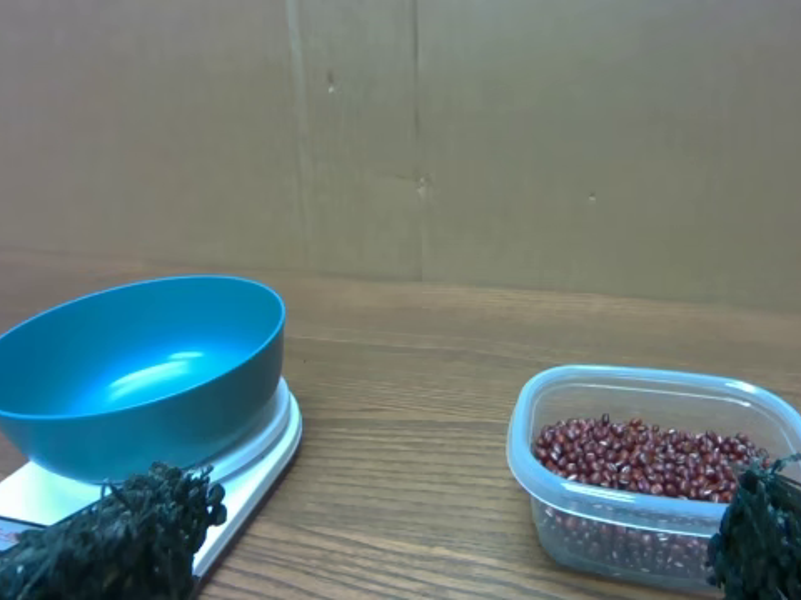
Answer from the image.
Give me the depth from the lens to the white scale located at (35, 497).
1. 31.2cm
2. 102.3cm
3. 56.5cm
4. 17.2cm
1
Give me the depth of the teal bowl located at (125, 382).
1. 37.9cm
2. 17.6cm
1
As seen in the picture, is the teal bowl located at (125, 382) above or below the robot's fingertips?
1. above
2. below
1
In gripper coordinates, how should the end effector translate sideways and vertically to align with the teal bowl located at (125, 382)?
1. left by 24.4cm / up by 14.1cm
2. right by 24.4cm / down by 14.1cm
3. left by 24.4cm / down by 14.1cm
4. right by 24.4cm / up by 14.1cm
3
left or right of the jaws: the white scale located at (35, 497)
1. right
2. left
2
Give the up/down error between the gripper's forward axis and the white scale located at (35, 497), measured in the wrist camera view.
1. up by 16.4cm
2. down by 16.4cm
2
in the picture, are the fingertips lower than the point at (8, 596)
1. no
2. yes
1
